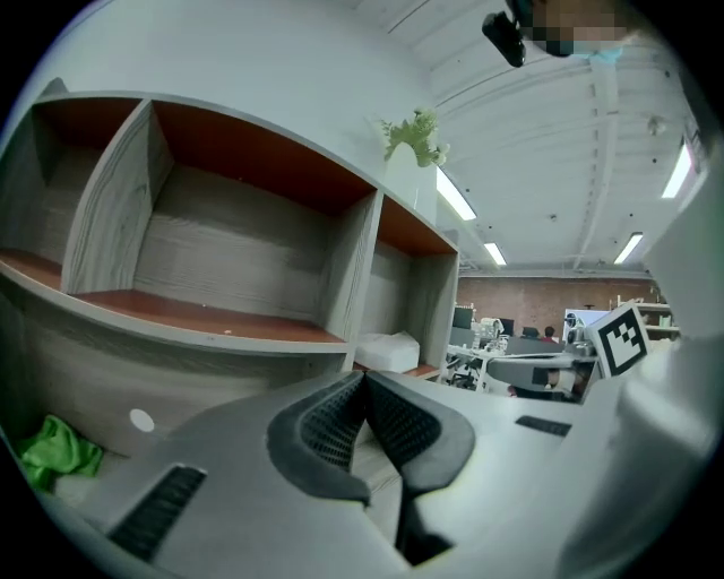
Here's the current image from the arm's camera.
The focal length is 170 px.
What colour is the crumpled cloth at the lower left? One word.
Green
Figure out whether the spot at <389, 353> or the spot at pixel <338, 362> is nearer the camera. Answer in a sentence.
In the depth comparison of the spot at pixel <338, 362> and the spot at <389, 353>, the closer one is the spot at pixel <338, 362>.
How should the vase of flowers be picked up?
Gently, by the vase, keeping it upright.
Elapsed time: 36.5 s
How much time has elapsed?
36.5 seconds have elapsed.
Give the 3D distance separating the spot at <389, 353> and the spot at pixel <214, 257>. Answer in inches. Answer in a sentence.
From the spot at <389, 353> to the spot at pixel <214, 257> it is 12.1 inches.
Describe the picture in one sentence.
A fisheye view shows a gripper with dark fingers in front of a mostly empty wooden shelf, with an office space in the background.
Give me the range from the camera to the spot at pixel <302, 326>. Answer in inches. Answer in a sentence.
From the viewpoint of this photo, the spot at pixel <302, 326> is 9.2 inches away.
